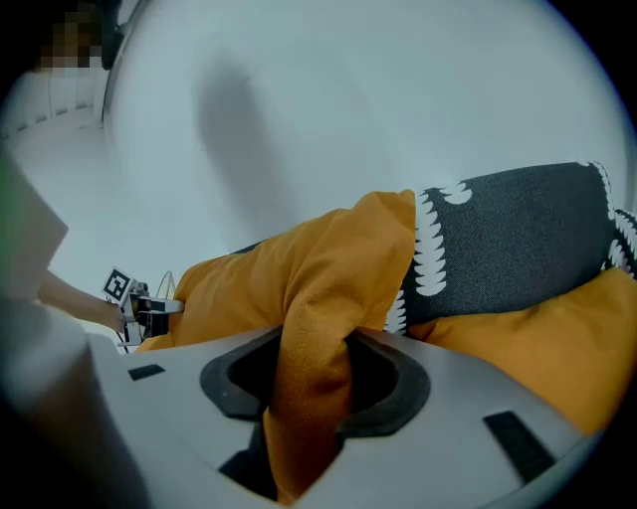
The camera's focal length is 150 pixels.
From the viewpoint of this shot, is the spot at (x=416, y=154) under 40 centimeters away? Yep.
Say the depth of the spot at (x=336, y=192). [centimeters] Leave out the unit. 26.9
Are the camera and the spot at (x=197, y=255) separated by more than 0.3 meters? Yep.
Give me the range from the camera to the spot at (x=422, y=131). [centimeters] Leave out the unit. 17.2
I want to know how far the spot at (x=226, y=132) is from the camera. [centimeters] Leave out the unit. 27.1
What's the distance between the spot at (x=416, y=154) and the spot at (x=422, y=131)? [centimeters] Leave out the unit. 4.0
